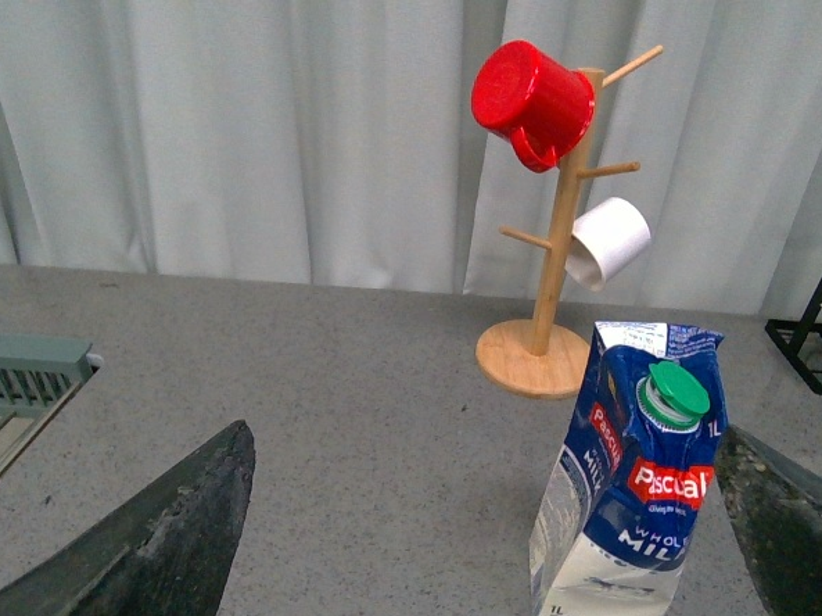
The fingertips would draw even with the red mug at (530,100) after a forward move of 34.6 cm.
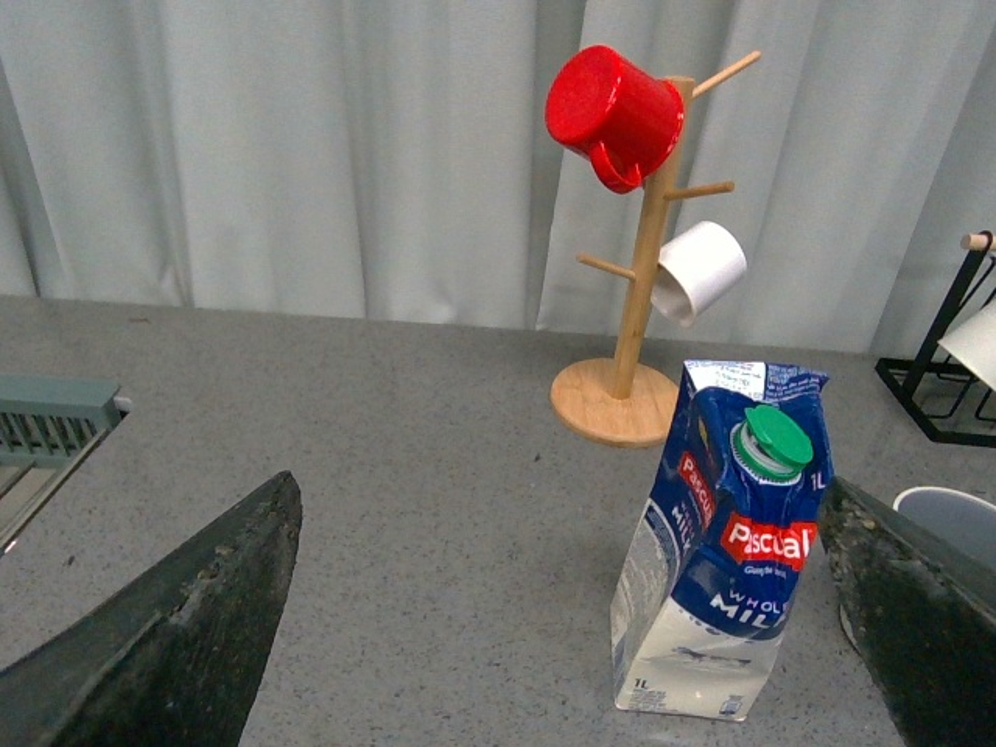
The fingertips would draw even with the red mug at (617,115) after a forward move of 35.0 cm.
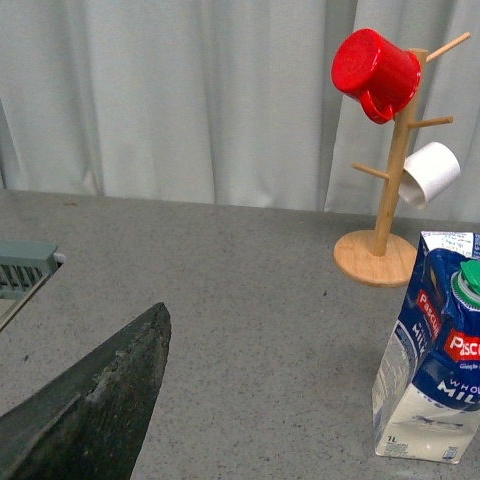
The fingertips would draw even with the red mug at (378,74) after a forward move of 34.9 cm.
